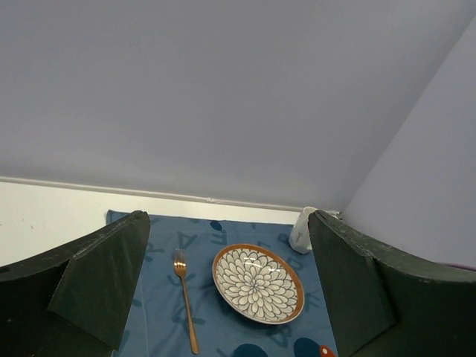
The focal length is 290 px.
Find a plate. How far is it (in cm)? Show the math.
Pixel: (253, 279)
Opposite edges: (216, 256), (300, 312)
Apparent span = √((300 − 216)² + (312 − 256)²) = 101 px
True span ≈ 20.4 cm
Depth = focal length × true span ÷ apparent span = 290 × 20.4 ÷ 101 = 58.6 cm
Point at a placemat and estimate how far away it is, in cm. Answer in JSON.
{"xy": [156, 332], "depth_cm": 46.6}
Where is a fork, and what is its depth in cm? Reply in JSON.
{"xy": [179, 256], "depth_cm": 61.6}
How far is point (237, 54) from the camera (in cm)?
65.8
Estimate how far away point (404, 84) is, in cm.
85.8
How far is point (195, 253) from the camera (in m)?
0.643
